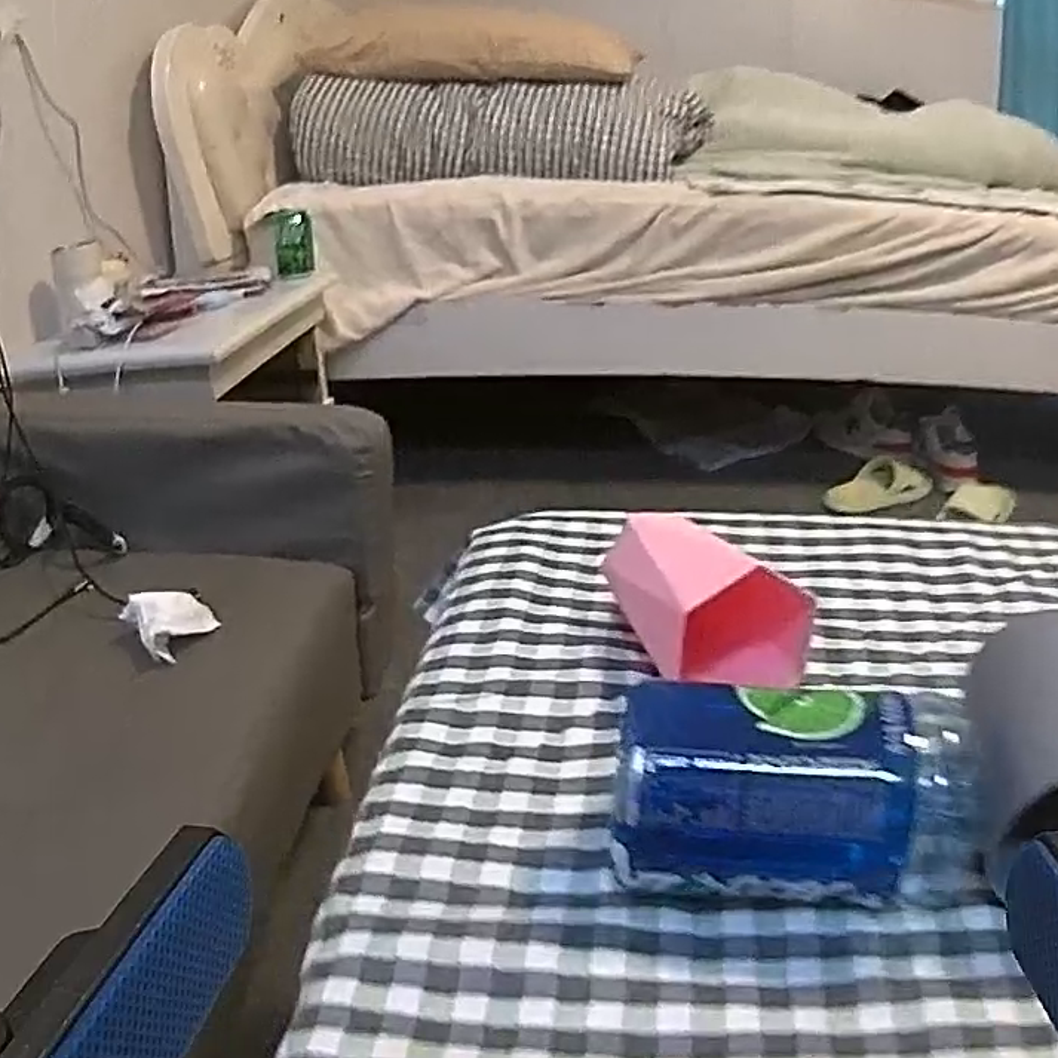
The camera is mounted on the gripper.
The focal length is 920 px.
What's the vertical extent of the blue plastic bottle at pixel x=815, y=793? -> 6.5 centimeters
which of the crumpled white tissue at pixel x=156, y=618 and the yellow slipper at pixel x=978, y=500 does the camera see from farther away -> The yellow slipper
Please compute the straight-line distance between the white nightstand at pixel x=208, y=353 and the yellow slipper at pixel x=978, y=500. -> 136.5 centimeters
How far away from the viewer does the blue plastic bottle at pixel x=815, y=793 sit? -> 25.5 centimeters
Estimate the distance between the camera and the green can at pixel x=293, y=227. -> 137.9 centimeters
